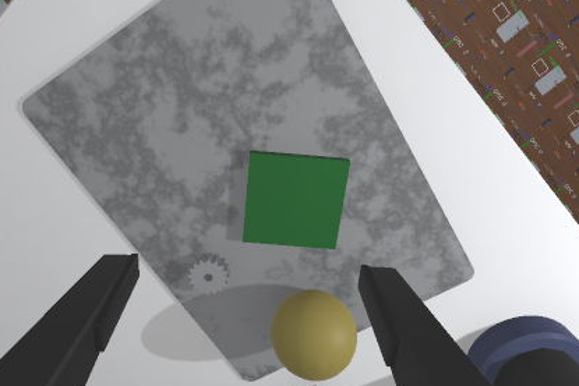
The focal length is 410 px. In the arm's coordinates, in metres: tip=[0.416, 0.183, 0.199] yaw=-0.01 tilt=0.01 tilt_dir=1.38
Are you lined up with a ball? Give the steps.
Ball: pixel (314, 335)
Going straight down, the gripper lands at: (255, 127)
Gap right in the image ≈ 0.046 m
Gap up in the image ≈ -0.125 m
Image right, in the arm's axes = (cos(yaw), sin(yaw)) = (cos(-0.01), sin(-0.01)) = (1.000, -0.010)
Image up, in the arm's axes = (-sin(yaw), cos(yaw)) = (0.010, 1.000)
Move = gap right × image right + gap up × image up = 0.046 × (1.000, -0.010) + (-0.125) × (0.010, 1.000) = (0.045, -0.125) m
New position = tip + move = (0.416, 0.183) + (0.045, -0.125) = (0.461, 0.058) m
Length of the move = √(0.045² + (-0.125)²) = 0.133 m
Lined up (within 0.02 m)? 0.133 ≥ 0.02, so no
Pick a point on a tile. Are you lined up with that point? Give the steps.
Tile: pixel (295, 199)
Going straight down, the gripper lands at: (255, 127)
Gap right in the image ≈ 0.030 m
Gap up in the image ≈ -0.049 m
Image right, in the arm's axes = (cos(yaw), sin(yaw)) = (cos(-0.01), sin(-0.01)) = (1.000, -0.010)
Image up, in the arm's axes = (-sin(yaw), cos(yaw)) = (0.010, 1.000)
Move = gap right × image right + gap up × image up = 0.030 × (1.000, -0.010) + (-0.049) × (0.010, 1.000) = (0.030, -0.049) m
New position = tip + move = (0.416, 0.183) + (0.030, -0.049) = (0.446, 0.134) m
Length of the move = √(0.030² + (-0.049)²) = 0.057 m
Lined up (within 0.02 m)? 0.057 ≥ 0.02, so no
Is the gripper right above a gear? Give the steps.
Gear: pixel (208, 273)
Going straight down, the gripper lands at: (255, 127)
Gap right in the image ≈ -0.029 m
Gap up in the image ≈ -0.111 m
Image right, in the arm's axes = (cos(yaw), sin(yaw)) = (cos(-0.01), sin(-0.01)) = (1.000, -0.010)
Image up, in the arm's axes = (-sin(yaw), cos(yaw)) = (0.010, 1.000)
Move = gap right × image right + gap up × image up = -0.029 × (1.000, -0.010) + (-0.111) × (0.010, 1.000) = (-0.030, -0.111) m
New position = tip + move = (0.416, 0.183) + (-0.030, -0.111) = (0.386, 0.072) m
Length of the move = √((-0.030)² + (-0.111)²) = 0.115 m
Lined up (within 0.02 m)? 0.115 ≥ 0.02, so no
